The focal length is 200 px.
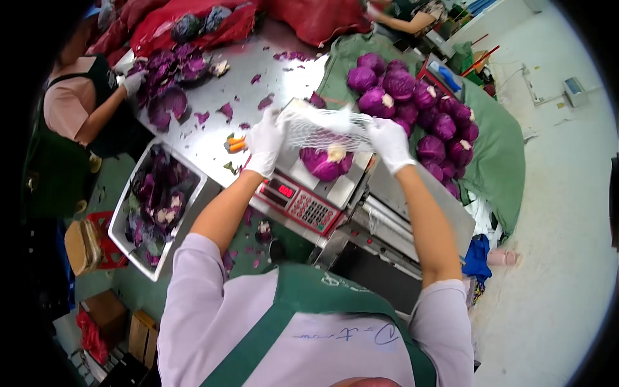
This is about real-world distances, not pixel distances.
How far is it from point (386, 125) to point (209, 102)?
580 mm

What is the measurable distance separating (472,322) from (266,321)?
2.976ft

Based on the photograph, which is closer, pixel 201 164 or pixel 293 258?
pixel 201 164

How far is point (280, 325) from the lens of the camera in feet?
0.674

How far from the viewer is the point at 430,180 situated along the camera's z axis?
526 mm

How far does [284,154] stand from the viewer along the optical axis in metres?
0.480

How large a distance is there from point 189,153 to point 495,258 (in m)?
1.288

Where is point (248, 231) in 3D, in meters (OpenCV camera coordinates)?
(-0.508, 0.191, 1.258)

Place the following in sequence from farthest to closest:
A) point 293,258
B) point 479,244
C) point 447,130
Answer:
point 293,258, point 479,244, point 447,130

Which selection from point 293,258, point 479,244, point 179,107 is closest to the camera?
point 179,107

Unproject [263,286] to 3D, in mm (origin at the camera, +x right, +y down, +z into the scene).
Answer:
(-87, 121, 262)

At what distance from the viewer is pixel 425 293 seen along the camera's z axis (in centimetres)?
27.5

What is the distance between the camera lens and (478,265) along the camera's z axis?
0.680 metres

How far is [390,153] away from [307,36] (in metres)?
0.655

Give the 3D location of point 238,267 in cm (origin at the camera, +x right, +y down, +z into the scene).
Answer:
(-60.4, 45.7, 125.7)

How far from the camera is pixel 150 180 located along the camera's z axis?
0.581m

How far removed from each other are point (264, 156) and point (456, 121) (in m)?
0.668

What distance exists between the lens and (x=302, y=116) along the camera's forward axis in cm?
37.4

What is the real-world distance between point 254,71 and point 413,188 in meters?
0.674

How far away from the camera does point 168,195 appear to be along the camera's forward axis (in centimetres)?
64.9

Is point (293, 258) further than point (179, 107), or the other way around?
point (293, 258)

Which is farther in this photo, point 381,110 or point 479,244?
point 479,244

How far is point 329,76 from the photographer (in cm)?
64.8
